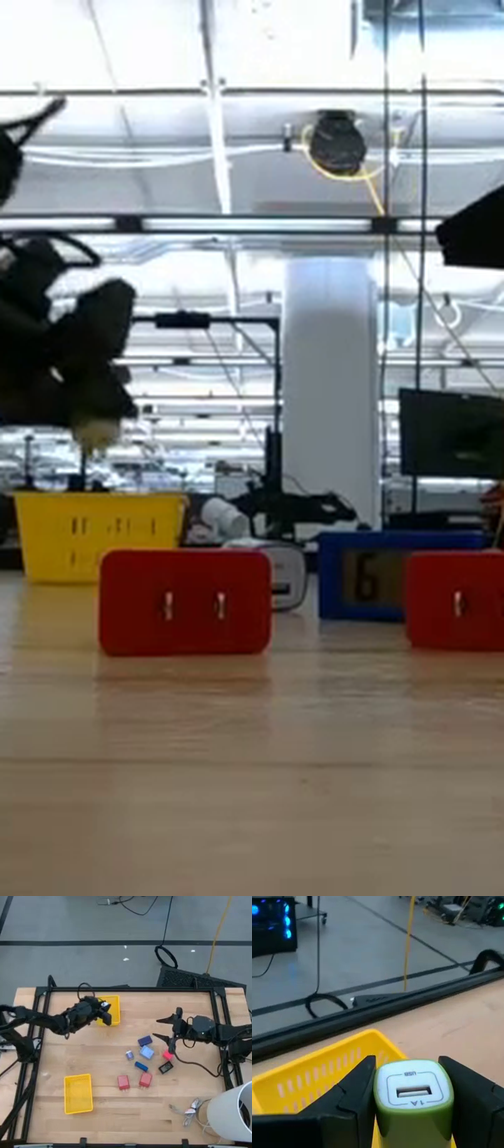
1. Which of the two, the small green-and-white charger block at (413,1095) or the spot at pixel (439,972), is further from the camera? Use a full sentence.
For the small green-and-white charger block at (413,1095) versus the spot at pixel (439,972), the deeper object is the spot at pixel (439,972).
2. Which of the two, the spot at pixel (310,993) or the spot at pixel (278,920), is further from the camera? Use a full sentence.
For the spot at pixel (310,993) versus the spot at pixel (278,920), the deeper object is the spot at pixel (278,920).
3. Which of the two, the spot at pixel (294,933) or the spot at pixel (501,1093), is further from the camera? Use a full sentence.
For the spot at pixel (294,933) versus the spot at pixel (501,1093), the deeper object is the spot at pixel (294,933).
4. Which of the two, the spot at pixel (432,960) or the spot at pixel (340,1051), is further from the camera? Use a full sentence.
For the spot at pixel (432,960) versus the spot at pixel (340,1051), the deeper object is the spot at pixel (432,960).
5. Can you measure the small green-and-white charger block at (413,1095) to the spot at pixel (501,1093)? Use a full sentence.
The vector from the small green-and-white charger block at (413,1095) to the spot at pixel (501,1093) has a length of 0.03 metres.
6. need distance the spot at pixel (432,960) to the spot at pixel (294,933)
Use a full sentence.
Taking depth into account, the spot at pixel (432,960) and the spot at pixel (294,933) are 1.45 metres apart.
